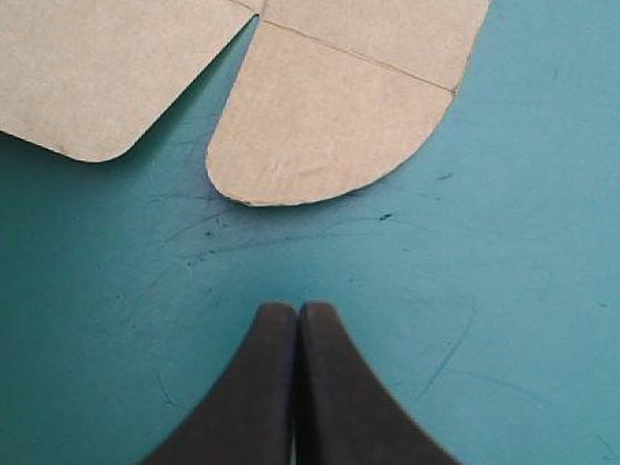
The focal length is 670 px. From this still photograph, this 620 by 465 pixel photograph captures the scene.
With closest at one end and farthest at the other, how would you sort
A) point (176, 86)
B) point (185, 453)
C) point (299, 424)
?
point (185, 453)
point (299, 424)
point (176, 86)

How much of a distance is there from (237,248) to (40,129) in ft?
0.235

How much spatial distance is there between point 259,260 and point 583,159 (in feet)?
0.366

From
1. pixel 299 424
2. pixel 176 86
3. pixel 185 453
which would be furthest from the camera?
pixel 176 86

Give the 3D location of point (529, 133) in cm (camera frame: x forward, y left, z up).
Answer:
(22.2, -7.2, 3.3)

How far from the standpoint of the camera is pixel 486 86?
221 millimetres

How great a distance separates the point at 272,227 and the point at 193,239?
0.026 metres

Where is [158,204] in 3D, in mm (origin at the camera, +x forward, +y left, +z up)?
(218, 50, 9)

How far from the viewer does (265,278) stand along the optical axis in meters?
0.218

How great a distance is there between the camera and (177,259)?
218mm

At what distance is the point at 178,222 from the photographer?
0.219 m

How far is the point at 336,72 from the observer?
0.215 m

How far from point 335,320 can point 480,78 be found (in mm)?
138

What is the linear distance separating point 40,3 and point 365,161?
0.115 m

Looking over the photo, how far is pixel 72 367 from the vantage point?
0.704 ft

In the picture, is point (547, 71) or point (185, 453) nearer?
point (185, 453)

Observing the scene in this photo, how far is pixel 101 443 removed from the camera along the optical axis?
21.4 cm

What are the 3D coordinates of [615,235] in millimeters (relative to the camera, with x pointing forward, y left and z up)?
(223, -98, -1)

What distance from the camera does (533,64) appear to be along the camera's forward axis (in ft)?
0.730

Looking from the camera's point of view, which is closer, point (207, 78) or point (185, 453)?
point (185, 453)

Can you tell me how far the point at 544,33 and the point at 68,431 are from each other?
0.655 feet

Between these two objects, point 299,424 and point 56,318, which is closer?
point 299,424

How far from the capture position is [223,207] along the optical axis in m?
0.219
